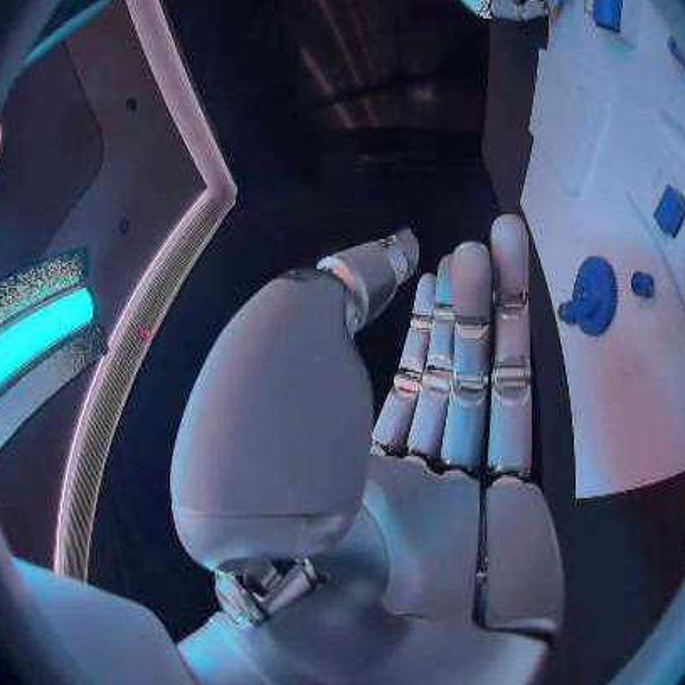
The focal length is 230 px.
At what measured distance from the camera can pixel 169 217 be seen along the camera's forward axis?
1.251m

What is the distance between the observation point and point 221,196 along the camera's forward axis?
1584mm

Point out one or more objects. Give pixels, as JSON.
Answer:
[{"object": "board", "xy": [623, 406]}]

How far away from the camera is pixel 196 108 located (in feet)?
4.152

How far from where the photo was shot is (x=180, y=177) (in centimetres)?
128.1

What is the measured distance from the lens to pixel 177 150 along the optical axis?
1214mm

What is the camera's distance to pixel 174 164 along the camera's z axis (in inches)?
47.74

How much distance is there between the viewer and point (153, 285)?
3.852 feet
